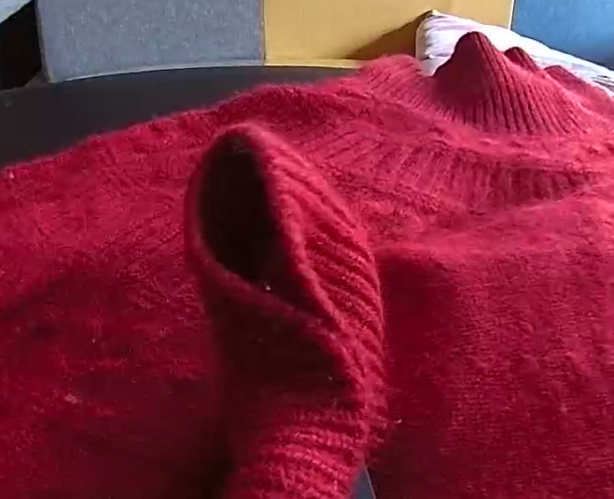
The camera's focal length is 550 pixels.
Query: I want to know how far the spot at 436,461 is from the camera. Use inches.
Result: 4.7 inches
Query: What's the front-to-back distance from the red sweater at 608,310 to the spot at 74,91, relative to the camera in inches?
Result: 6.8 inches
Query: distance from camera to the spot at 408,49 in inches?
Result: 31.9 inches
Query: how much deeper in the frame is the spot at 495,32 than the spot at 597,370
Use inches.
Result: 24.6 inches
